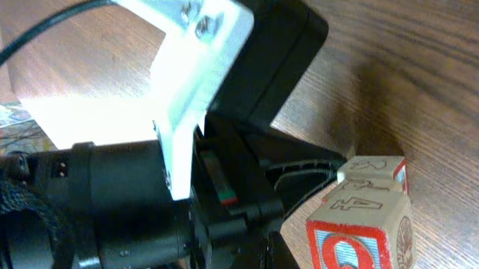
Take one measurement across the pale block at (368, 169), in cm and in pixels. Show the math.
Physical size ≈ 3.6 cm
Opposite edges: (343, 165), (407, 175)
Size in the image = √((407 - 343)² + (175 - 165)²) = 65 px
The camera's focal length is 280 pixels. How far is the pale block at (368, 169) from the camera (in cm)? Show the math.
Distance = focal length × physical size / size in the image = 280 × 3.6 / 65 = 15.5 cm
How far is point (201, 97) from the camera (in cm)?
8.3
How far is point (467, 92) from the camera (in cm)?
13.9
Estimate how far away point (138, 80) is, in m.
0.320
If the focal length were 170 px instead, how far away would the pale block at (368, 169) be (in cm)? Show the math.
Distance = focal length × physical size / size in the image = 170 × 3.6 / 65 = 9.4 cm
